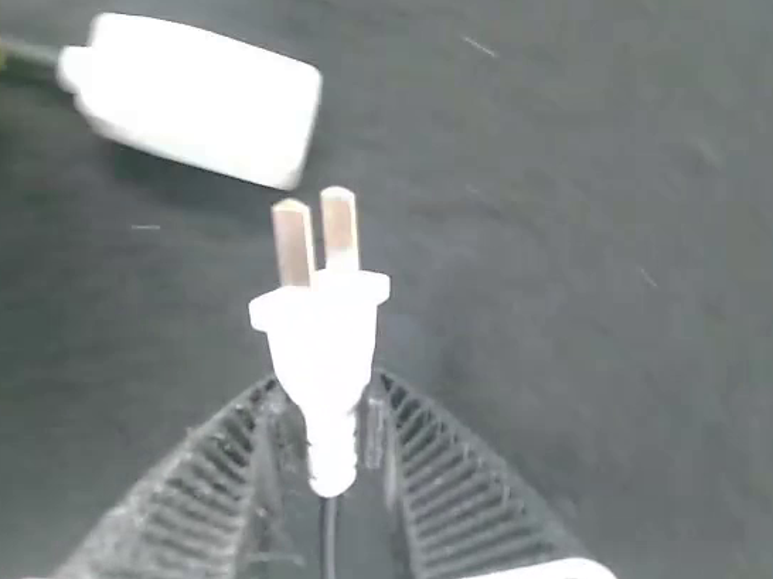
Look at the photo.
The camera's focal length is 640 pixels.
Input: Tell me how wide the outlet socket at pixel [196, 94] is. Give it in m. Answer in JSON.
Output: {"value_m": 0.033}
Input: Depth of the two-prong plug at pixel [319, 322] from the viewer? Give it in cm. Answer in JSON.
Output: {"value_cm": 11.1}
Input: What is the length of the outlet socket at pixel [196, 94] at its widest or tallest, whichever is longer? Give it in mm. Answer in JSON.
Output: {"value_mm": 71}
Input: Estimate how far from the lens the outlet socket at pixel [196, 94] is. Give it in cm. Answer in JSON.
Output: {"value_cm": 15.8}
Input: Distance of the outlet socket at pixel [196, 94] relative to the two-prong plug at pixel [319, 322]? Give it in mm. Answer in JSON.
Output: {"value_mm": 80}
